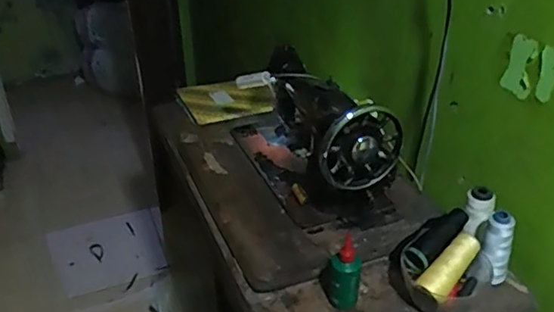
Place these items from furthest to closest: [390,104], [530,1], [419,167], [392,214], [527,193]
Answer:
[390,104] > [419,167] > [392,214] > [527,193] > [530,1]

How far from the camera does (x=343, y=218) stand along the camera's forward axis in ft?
2.996

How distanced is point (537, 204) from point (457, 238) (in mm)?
134

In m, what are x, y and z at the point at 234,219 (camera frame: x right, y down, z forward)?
(-0.070, 0.105, 0.925)

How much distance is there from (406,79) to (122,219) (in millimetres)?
1407

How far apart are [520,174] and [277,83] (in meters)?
0.440

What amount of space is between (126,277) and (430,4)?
54.71 inches

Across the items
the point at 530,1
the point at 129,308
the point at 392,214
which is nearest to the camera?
the point at 530,1

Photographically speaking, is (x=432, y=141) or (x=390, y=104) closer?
(x=432, y=141)

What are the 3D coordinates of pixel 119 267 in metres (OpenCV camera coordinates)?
(-0.551, 0.389, 1.938)

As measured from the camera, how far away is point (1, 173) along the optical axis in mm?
2353

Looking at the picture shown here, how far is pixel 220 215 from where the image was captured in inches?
37.18

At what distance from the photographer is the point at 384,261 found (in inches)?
33.73

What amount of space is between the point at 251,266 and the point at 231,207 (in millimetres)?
159

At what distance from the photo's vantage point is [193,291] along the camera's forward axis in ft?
5.619

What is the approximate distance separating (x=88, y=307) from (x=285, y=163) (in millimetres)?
1090

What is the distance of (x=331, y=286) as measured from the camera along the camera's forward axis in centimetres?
76.8

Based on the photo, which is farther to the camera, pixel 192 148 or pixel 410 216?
pixel 192 148

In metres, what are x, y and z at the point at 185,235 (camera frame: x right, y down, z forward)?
(-0.326, 0.284, 1.984)

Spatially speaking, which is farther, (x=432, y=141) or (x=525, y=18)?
(x=432, y=141)

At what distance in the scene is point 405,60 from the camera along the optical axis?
3.543ft

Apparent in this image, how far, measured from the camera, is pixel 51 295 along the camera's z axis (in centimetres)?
186.4

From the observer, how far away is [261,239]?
0.865 m
